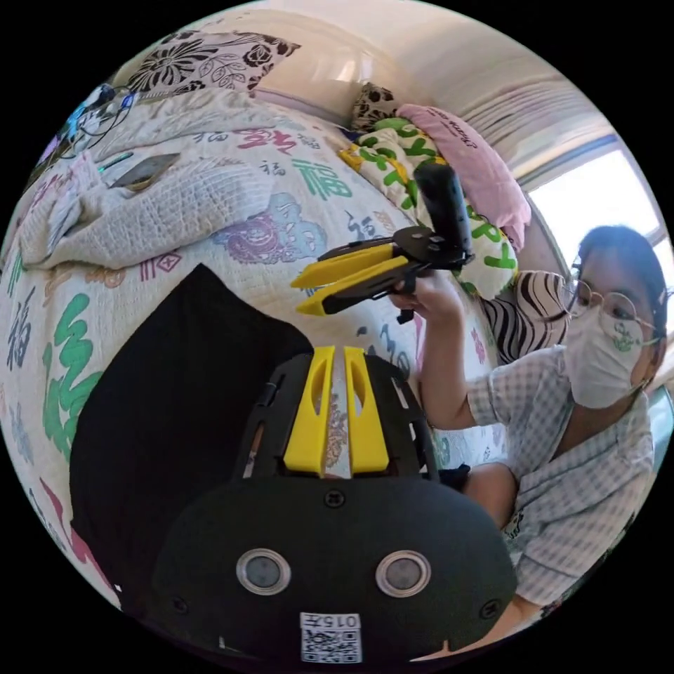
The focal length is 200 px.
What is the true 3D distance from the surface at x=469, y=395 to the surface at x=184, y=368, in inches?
about 15.6 inches
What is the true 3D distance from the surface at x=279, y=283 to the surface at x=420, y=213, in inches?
about 24.0 inches
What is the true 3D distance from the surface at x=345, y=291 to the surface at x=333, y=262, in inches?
about 1.7 inches
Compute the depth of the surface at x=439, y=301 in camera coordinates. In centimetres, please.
about 20.8 centimetres
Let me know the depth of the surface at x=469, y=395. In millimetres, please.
about 289 millimetres
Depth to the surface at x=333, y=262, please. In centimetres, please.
about 17.7 centimetres
